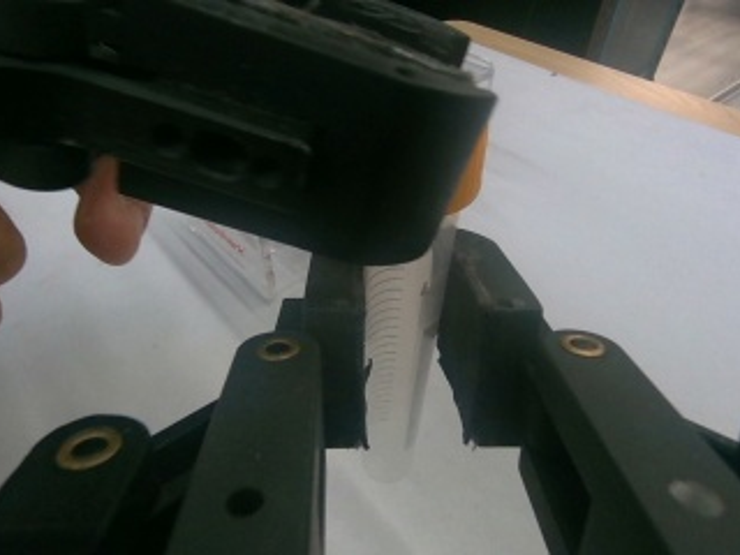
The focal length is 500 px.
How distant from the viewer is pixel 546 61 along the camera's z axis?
0.51m

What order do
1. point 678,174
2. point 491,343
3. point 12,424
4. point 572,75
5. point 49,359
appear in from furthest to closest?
point 572,75, point 678,174, point 49,359, point 12,424, point 491,343

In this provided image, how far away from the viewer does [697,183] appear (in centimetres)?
31.7

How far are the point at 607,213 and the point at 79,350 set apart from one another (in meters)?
0.28

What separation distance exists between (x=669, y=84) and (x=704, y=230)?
87.91 inches

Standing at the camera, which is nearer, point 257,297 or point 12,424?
point 12,424

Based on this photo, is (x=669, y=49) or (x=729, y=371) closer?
(x=729, y=371)

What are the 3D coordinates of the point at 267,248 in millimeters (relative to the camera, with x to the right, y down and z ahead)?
(-45, -13, 221)

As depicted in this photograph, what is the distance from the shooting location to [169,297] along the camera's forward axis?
0.24 meters

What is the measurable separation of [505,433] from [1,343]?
0.23m

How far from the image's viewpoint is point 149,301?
23.9 centimetres

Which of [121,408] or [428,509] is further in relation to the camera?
[121,408]

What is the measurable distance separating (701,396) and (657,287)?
0.06 metres

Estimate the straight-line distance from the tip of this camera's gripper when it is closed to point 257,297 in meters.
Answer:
0.14

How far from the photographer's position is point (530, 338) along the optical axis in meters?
0.08

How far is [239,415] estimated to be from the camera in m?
0.06

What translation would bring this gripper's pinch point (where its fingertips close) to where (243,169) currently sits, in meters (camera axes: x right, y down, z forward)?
(-0.021, -0.018, -0.058)

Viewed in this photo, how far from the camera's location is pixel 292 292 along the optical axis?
24.3 centimetres

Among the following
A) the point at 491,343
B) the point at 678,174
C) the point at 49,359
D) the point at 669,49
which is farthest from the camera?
the point at 669,49

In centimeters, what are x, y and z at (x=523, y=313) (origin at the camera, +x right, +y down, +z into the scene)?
(2.3, 0.5, 7.6)

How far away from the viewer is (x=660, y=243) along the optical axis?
0.28 metres

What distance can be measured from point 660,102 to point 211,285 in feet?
1.37

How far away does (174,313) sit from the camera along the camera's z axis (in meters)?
0.23

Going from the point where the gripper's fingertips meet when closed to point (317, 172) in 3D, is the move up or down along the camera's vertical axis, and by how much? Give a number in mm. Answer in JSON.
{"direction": "up", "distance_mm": 18}

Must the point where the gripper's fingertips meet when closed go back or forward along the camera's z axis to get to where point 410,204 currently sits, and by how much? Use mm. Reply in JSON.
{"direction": "back", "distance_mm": 54}

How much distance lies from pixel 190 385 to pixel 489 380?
0.524 feet

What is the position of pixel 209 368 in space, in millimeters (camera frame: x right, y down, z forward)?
(-68, 39, 212)
